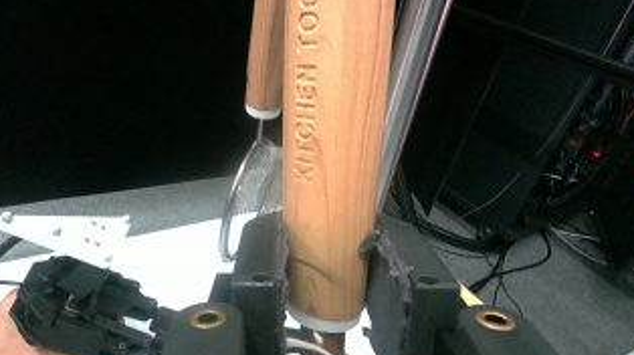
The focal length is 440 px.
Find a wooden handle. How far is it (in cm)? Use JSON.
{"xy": [338, 19], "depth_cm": 8.0}
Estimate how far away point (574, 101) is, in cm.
123.9
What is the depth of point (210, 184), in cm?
160.3
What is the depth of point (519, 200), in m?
1.515
